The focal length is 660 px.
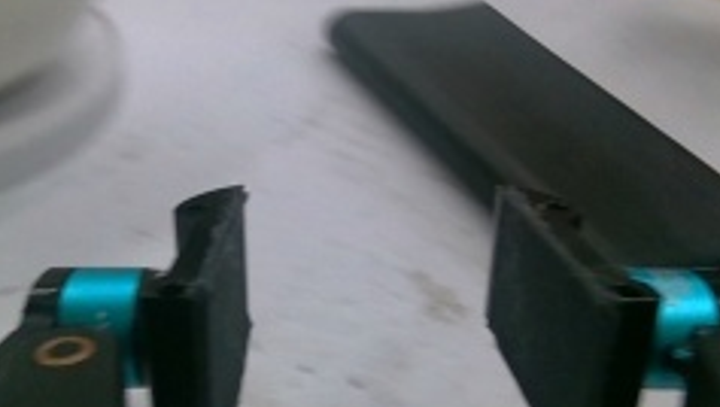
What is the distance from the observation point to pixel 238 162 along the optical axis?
0.798 ft

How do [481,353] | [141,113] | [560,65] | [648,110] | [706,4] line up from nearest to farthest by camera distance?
[481,353] < [141,113] < [560,65] < [648,110] < [706,4]

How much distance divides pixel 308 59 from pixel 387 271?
140 millimetres

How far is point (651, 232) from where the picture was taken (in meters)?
0.225

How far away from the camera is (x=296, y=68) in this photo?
0.306 metres

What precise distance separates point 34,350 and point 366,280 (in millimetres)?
146

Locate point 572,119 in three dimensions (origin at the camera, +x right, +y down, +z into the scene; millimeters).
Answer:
(86, -34, 276)

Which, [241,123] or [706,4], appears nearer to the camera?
[241,123]

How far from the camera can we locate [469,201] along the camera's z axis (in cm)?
25.1

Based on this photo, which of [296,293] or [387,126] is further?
[387,126]

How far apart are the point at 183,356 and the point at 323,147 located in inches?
7.47

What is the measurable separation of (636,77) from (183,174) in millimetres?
255

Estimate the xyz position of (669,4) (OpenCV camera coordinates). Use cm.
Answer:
(20.9, -13.4, 46.8)

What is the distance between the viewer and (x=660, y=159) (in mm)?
265

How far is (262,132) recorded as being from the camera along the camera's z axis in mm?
261

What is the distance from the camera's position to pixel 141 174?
0.228 m

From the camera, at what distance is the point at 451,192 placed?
254 millimetres

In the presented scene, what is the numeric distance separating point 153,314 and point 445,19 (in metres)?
0.285

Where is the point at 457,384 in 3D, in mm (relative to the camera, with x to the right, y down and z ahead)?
(27, 50, 184)

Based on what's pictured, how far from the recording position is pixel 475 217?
24.5 centimetres

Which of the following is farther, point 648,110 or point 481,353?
point 648,110

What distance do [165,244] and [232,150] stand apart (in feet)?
0.188

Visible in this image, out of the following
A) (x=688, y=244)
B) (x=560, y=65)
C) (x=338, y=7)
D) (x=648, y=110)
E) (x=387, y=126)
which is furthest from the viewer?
(x=338, y=7)
